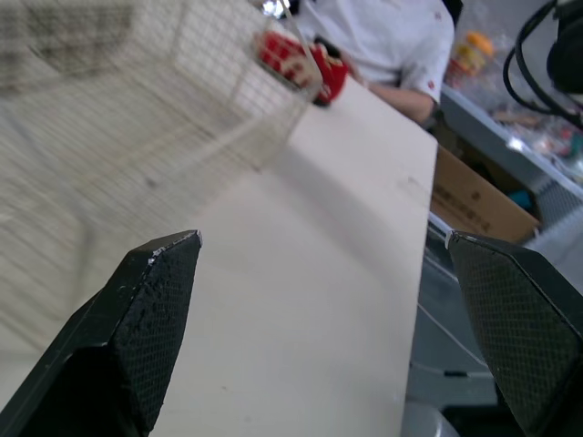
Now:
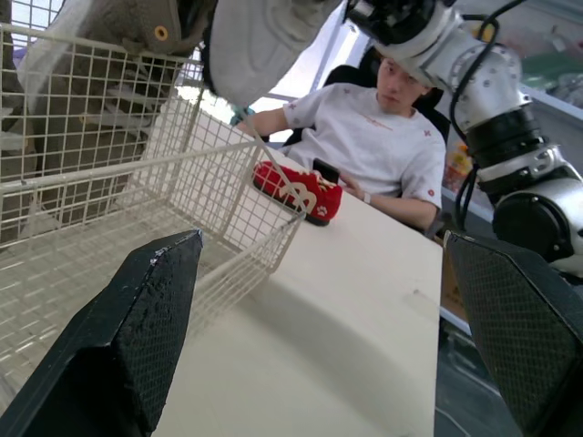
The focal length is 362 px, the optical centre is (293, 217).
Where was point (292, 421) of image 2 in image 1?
[300, 276]
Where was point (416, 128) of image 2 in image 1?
[426, 9]
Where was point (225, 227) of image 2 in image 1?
[233, 94]
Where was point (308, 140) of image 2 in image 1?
[307, 14]
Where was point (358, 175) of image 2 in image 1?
[358, 58]
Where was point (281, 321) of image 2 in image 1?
[288, 193]
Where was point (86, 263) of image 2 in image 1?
[91, 121]
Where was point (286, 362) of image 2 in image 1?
[293, 229]
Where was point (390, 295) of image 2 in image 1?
[387, 179]
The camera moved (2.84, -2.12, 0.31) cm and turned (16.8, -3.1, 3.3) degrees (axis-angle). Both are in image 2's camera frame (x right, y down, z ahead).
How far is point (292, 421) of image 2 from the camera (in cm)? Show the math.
Match in image 1: (300, 276)
Lens distortion: small
Corrected for the turn = (300, 276) rotated by (-16.8, 3.1, -3.3) degrees = (328, 393)
Shift in x = 328 − 292 = 36 px
Pixels from centre = 328 − 293 = 35 px
Depth = (focal length × move right − pixels from centre × move ahead) / shift = (362 × 2.84 − 35 × 0.31) / 36 = (1028.08 − 10.85) / 36 = 1017.23 / 36 = 28.3 cm
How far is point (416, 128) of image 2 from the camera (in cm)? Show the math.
Match in image 1: (426, 9)
Lens distortion: small
Corrected for the turn = (426, 9) rotated by (-16.8, 3.1, -3.3) degrees = (424, 124)
Shift in x = 424 − 416 = 8 px, too small to triangulate
Depth ≈ 112.1 cm
